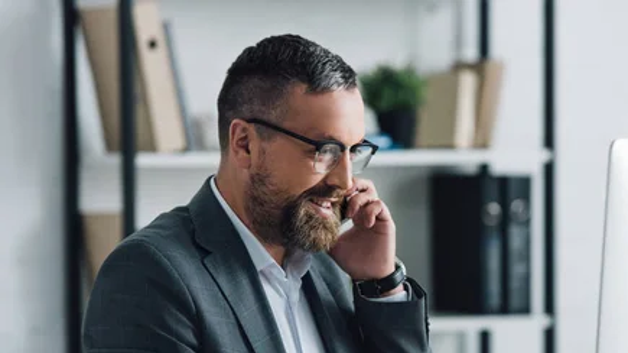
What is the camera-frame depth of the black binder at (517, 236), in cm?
515.4
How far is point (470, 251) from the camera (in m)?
5.187
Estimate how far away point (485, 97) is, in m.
5.151
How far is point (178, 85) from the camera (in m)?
4.726
